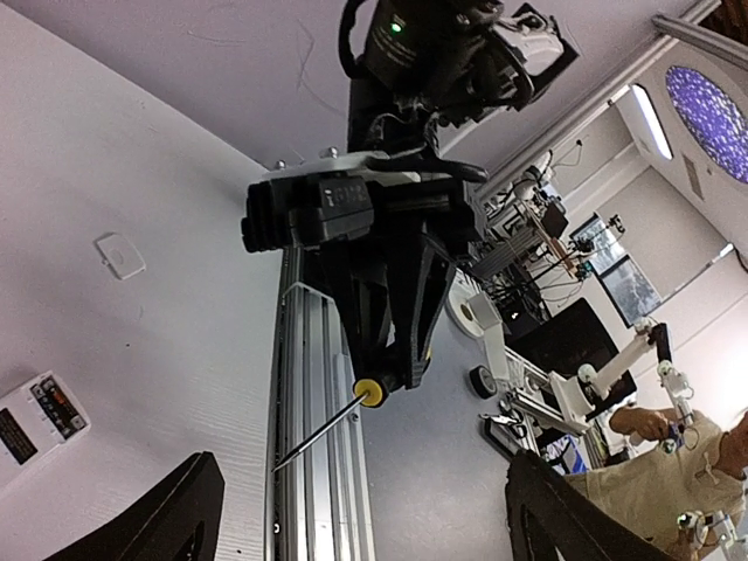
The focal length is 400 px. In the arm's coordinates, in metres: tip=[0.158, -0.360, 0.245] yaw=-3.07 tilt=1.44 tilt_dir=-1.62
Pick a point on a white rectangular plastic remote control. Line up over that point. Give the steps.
White rectangular plastic remote control: at (42, 417)
Going straight down, the gripper lands at: (139, 559)
Offset right in the image ≈ -0.102 m
Offset up in the image ≈ 0.058 m
Image right, in the arm's axes = (cos(yaw), sin(yaw)) = (cos(-3.07), sin(-3.07)) = (-0.997, -0.072)
Image up, in the arm's axes = (-sin(yaw), cos(yaw)) = (0.072, -0.997)
Move = offset right × image right + offset up × image up = -0.102 × (-0.997, -0.072) + 0.058 × (0.072, -0.997) = (0.106, -0.050) m
New position = tip + move = (0.158, -0.360) + (0.106, -0.050) = (0.264, -0.410) m
Distance to move = √(0.106² + (-0.050)²) = 0.117 m
Already lined up (within 0.02 m)? 0.117 ≥ 0.02, so no
